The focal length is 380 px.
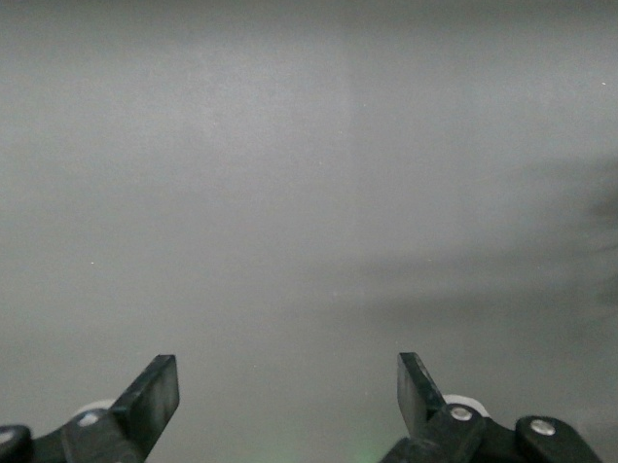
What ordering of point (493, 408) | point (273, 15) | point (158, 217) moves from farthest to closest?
point (493, 408), point (158, 217), point (273, 15)

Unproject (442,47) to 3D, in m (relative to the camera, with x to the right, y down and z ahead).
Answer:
(0.191, -0.264, 0.537)

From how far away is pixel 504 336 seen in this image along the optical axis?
1.990 ft

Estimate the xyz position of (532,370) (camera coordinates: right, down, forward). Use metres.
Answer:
(0.372, 0.230, 0.615)

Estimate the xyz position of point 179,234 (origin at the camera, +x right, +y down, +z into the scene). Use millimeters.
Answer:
(-202, 5, 589)

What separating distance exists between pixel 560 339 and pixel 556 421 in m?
0.630

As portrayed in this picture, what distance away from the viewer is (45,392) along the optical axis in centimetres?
64.0

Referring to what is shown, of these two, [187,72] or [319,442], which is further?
[319,442]

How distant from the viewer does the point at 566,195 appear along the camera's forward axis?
1.864 ft

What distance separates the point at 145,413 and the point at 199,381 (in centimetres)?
55.9

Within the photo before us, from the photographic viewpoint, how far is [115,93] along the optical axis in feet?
1.825

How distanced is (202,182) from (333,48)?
27.4 cm

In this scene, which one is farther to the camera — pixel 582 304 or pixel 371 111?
pixel 582 304

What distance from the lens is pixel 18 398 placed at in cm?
64.3

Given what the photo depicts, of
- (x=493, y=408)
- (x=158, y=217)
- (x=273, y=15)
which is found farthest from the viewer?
(x=493, y=408)

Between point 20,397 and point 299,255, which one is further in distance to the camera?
point 20,397

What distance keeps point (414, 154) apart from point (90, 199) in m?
0.500

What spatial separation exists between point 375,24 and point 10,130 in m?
0.562

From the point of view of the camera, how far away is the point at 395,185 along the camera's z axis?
57.0 cm

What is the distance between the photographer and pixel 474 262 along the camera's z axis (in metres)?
0.588

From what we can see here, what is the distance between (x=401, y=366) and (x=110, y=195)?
566 mm

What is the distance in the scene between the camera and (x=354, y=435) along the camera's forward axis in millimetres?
642

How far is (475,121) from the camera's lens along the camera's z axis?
55.3 cm
